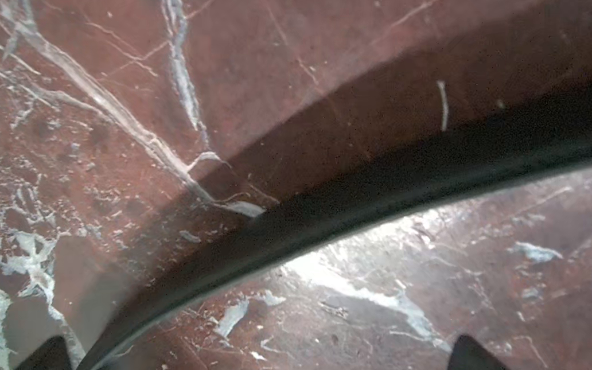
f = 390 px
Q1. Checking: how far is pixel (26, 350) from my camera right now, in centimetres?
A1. Around 26.5 cm.

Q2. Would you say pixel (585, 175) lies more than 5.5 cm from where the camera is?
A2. Yep.

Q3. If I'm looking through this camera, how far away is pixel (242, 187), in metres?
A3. Around 0.157 m.

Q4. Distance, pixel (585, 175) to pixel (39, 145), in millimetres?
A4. Around 210 mm.

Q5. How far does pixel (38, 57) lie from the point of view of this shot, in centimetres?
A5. Around 14.0 cm.

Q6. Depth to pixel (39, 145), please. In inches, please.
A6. Around 6.5 in.

